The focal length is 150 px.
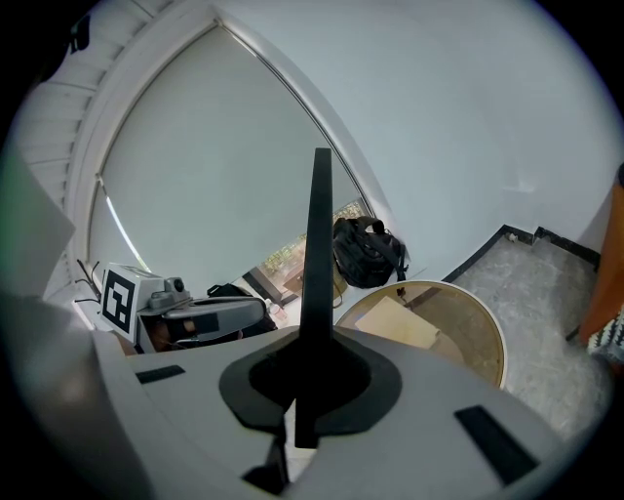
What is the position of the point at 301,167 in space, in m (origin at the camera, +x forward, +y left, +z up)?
(0.763, 0.074, 0.469)

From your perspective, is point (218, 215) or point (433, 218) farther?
point (218, 215)

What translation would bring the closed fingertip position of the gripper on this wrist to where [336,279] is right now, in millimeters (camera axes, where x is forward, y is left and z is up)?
(747, -136, -117)

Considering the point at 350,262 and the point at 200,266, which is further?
the point at 200,266

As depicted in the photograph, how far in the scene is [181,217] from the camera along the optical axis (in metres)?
0.806

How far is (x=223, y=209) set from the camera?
81.4cm

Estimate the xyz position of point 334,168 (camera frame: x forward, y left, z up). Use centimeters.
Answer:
(77.1, -11.3, 46.8)

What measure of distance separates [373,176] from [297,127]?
51.2cm

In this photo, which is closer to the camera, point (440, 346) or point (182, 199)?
point (440, 346)

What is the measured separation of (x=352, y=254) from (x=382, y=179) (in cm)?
36.5

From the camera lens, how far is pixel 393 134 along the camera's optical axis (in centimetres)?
51.5

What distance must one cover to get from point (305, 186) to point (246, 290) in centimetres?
87.0

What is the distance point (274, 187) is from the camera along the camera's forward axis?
0.793m

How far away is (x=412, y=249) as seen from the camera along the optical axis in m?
0.715

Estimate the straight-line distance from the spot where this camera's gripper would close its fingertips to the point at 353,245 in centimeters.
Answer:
51.6

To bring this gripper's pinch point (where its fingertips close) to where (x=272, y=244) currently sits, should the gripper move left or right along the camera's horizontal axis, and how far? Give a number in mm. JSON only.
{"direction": "left", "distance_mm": 262}

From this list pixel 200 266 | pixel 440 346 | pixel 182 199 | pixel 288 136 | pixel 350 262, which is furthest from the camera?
pixel 200 266

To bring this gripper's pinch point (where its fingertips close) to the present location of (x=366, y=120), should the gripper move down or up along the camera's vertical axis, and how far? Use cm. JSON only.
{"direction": "up", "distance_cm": 61.5}

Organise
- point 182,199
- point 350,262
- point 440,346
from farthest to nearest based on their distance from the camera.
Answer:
point 182,199
point 350,262
point 440,346

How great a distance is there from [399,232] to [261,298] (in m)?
1.055

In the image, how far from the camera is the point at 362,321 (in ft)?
1.645

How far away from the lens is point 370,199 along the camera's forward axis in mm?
801

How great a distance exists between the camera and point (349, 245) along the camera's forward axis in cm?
61.0

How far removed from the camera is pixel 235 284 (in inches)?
40.78

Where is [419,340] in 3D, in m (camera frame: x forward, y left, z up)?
(0.317, -0.286, -0.244)

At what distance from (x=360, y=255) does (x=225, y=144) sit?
968 millimetres

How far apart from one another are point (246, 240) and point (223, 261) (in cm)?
24.3
